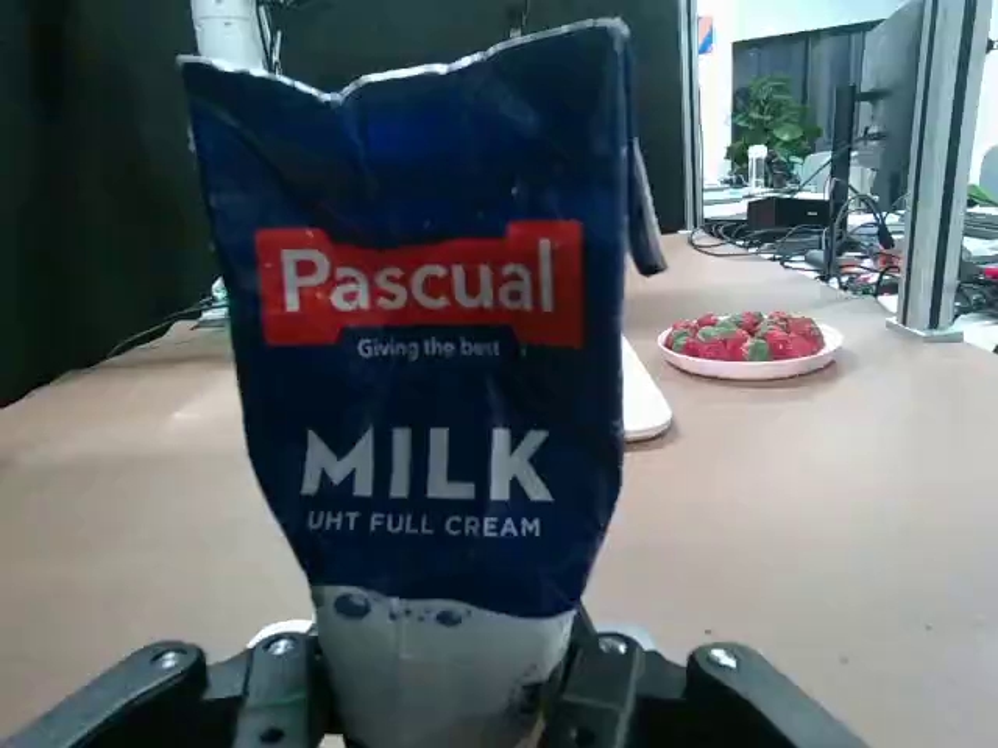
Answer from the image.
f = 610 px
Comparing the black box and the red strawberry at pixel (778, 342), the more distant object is the black box.
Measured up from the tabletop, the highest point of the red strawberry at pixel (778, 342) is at 0.031 m.
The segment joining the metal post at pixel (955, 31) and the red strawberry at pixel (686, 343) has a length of 0.387 m.
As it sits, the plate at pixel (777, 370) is 0.019 m tall.
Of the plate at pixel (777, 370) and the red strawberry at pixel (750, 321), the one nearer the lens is the plate.
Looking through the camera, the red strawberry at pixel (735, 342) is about 0.616 m away.
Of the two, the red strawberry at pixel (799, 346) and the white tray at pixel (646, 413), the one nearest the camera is the white tray.
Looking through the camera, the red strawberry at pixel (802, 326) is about 0.627 m away.
